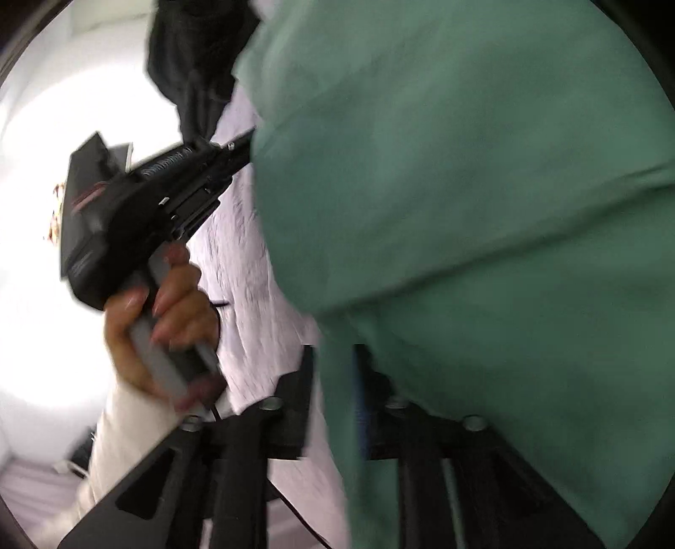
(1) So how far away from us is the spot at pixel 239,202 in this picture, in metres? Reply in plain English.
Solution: Measured from the camera, the spot at pixel 239,202 is 0.215 m away.
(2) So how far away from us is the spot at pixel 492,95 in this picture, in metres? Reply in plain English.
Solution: Measured from the camera, the spot at pixel 492,95 is 0.039 m away.
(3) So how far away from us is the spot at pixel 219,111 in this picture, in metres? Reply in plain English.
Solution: Measured from the camera, the spot at pixel 219,111 is 0.266 m away.
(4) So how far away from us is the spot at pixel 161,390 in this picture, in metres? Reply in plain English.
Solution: Measured from the camera, the spot at pixel 161,390 is 0.096 m away.
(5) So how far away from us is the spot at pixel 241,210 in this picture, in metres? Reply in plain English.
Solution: Measured from the camera, the spot at pixel 241,210 is 0.209 m away.
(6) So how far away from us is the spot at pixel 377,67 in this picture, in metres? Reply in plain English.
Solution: Measured from the camera, the spot at pixel 377,67 is 0.059 m away.
